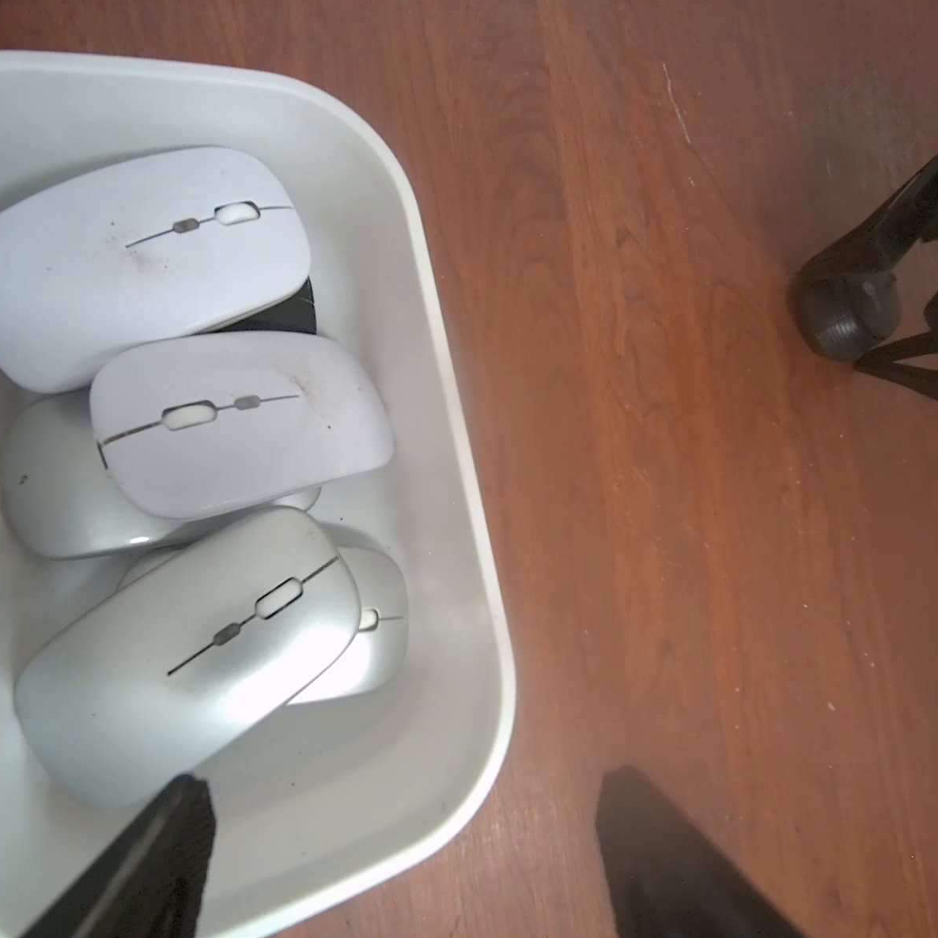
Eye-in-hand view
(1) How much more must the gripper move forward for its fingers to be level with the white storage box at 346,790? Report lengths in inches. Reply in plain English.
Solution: The fingertips would draw level with the white storage box at 346,790 after a forward move of 2.6in.
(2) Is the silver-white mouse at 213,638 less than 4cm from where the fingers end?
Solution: No.
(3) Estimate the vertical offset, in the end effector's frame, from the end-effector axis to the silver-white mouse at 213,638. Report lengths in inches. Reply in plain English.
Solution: In the gripper's frame, the vertical correction needed to align with the silver-white mouse at 213,638 is 1.1in down.
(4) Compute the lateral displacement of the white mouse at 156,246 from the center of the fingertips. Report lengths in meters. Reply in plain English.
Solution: Seen from the wrist camera, the white mouse at 156,246 is offset from the fingertips by 0.082m to the left.
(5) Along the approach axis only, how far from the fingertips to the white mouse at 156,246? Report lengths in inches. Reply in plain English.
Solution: In the gripper's forward direction, the gap from the tips to the white mouse at 156,246 measures 4.9in.
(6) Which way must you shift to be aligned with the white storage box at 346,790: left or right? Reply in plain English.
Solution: To reach the white storage box at 346,790, the hand has to go left.
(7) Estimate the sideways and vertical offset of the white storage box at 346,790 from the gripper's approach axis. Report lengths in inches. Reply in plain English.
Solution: To line the gripper up with the white storage box at 346,790 in its own frame, it should move 0.9in to the left and 3.8in down.
